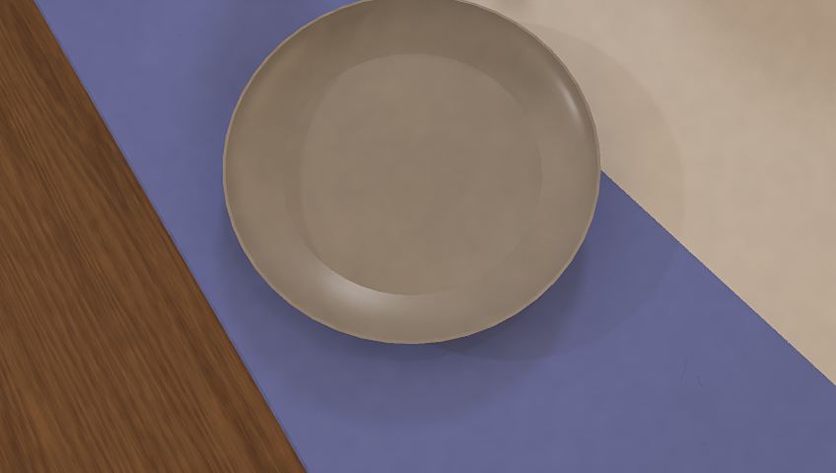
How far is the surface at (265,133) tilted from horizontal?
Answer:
roughly 29°
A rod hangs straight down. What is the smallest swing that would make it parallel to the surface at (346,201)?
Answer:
roughly 90°
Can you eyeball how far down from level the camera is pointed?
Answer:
roughly 74°
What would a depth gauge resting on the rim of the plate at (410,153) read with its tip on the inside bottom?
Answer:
roughly 19 mm
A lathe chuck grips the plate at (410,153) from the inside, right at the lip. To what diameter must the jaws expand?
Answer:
roughly 197 mm
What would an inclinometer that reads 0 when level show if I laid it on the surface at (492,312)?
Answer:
roughly 42°
